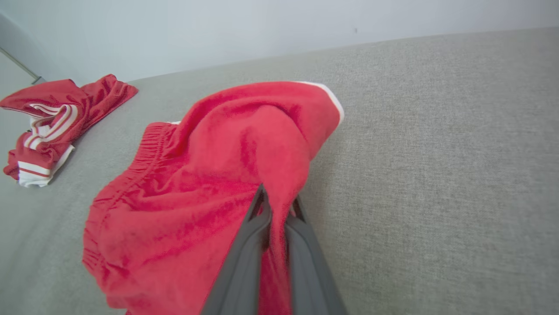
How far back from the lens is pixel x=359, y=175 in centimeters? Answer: 15.7 cm
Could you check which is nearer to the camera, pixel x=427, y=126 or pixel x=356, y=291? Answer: pixel x=356, y=291
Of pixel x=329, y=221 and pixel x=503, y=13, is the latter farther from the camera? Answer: yes
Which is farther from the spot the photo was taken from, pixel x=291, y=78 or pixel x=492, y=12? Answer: pixel x=492, y=12
